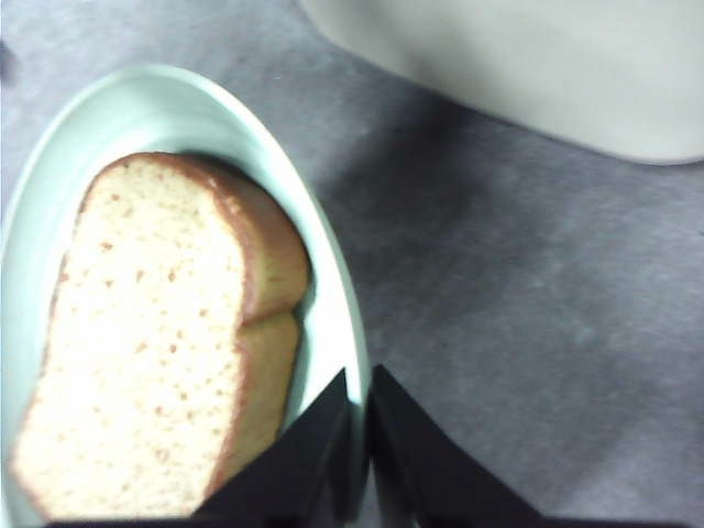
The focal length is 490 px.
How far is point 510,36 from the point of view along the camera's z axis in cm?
17.3

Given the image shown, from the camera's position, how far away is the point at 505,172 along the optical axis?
24.1cm

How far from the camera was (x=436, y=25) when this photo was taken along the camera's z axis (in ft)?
0.65

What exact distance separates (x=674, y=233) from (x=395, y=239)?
12.2 cm

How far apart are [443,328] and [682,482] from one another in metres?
0.11

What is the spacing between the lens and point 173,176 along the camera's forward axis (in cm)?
15.2

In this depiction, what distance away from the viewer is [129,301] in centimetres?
16.4

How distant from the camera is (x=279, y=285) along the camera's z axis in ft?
0.45

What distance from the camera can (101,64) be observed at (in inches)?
17.18

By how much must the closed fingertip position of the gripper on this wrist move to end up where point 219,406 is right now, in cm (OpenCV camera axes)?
(-4.0, 1.0, 1.5)

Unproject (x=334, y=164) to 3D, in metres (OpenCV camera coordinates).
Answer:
(-0.015, -0.057, 0.287)

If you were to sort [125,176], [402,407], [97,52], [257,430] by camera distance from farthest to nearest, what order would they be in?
[97,52] > [125,176] > [257,430] > [402,407]

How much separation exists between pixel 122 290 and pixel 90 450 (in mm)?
57

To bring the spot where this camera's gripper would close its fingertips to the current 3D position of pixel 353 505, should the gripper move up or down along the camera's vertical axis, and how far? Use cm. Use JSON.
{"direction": "down", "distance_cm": 1.9}

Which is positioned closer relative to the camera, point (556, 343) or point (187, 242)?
point (187, 242)

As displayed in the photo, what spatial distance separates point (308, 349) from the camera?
0.14 m

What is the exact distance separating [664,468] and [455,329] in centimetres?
9.4

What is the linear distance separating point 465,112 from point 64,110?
18.2cm

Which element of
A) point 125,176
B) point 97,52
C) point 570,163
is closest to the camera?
point 125,176

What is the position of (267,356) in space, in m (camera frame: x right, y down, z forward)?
(-0.026, 0.026, 0.138)

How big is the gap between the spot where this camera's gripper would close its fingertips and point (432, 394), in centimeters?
11.2

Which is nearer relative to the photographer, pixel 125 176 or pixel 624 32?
pixel 624 32

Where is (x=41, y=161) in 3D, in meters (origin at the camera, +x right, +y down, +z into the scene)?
(-0.118, -0.037, 0.183)

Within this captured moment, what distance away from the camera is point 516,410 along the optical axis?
21.0 centimetres

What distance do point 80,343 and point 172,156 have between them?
8.0 cm

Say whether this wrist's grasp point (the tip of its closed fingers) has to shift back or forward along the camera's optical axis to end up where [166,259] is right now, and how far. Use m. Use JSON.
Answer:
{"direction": "forward", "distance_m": 0.029}

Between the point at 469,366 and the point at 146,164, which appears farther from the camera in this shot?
the point at 469,366
